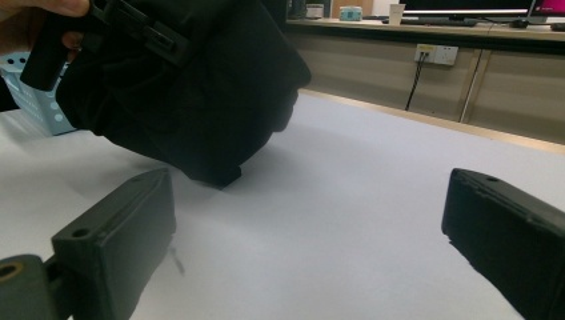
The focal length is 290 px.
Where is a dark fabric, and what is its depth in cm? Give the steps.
Position in the image: (196, 115)
Edge pixels: (105, 37), (288, 118)
Apparent size = √((288 - 105)² + (118 - 37)²) = 200 px
Real size ≈ 16.0 cm
Distance = focal length × real size / apparent size = 290 × 16.0 / 200 = 23.2 cm
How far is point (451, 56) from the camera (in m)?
1.272
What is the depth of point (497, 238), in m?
0.070
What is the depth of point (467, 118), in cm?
134.4
